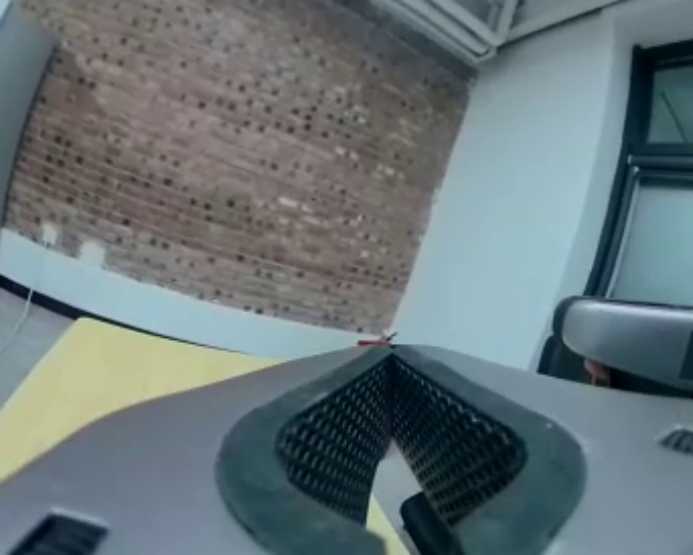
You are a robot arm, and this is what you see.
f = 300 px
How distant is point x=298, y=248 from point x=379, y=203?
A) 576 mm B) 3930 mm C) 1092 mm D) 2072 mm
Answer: A
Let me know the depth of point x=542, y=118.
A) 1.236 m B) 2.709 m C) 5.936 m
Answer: A
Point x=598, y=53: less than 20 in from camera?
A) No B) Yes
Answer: A
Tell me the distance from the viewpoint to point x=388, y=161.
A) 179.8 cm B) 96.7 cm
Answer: A
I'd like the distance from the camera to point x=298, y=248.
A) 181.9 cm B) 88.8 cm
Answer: A
